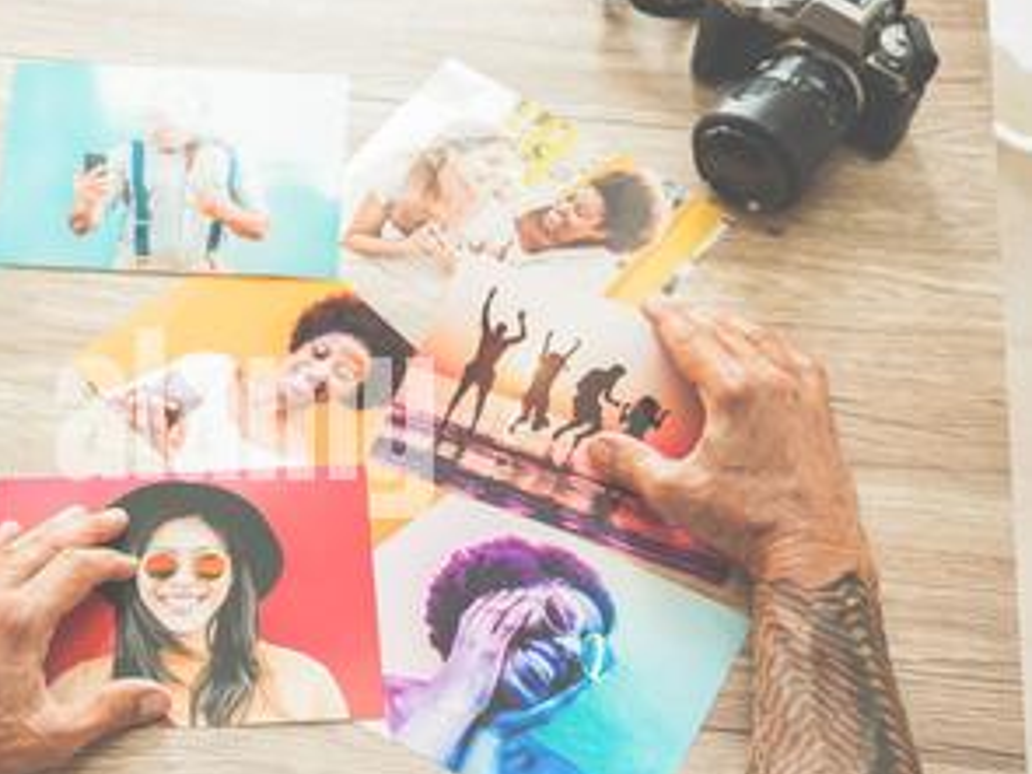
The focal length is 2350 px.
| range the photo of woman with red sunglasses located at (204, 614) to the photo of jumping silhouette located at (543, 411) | 16.8 centimeters |
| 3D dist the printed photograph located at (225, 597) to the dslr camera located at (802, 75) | 34.1 centimeters |
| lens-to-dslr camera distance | 101.1 centimeters |
